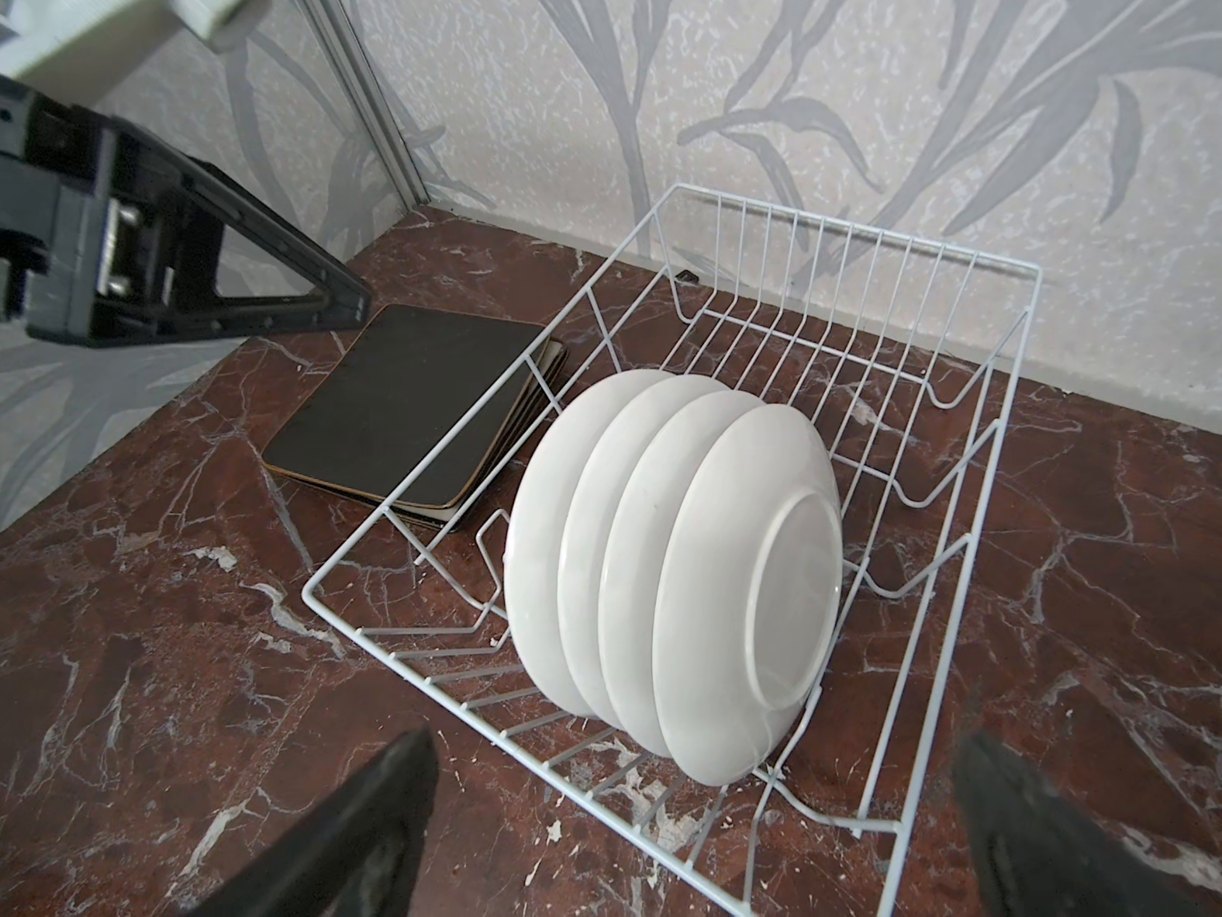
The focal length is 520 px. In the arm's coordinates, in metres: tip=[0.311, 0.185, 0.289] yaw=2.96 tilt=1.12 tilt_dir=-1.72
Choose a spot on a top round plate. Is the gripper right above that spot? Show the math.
Top round plate: at (667, 465)
Spot straight below the gripper: (717, 846)
Error right in the image ≈ -0.013 m
Error up in the image ≈ 0.134 m
Image right, in the arm's axes = (cos(yaw), sin(yaw)) = (cos(2.96), sin(2.96)) = (-0.984, 0.181)
Image up, in the arm's axes = (-sin(yaw), cos(yaw)) = (-0.181, -0.984)
Move = error right * image right + error up * image up = -0.013 * (-0.984, 0.181) + 0.134 * (-0.181, -0.984) = (-0.011, -0.134) m
Goal = tip + move = (0.311, 0.185) + (-0.011, -0.134) = (0.300, 0.051) m
Distance to move = sqrt((-0.011)^2 + (-0.134)^2) = 0.134 m
Lined up (within 0.02 m)? 0.134 >= 0.02, so no
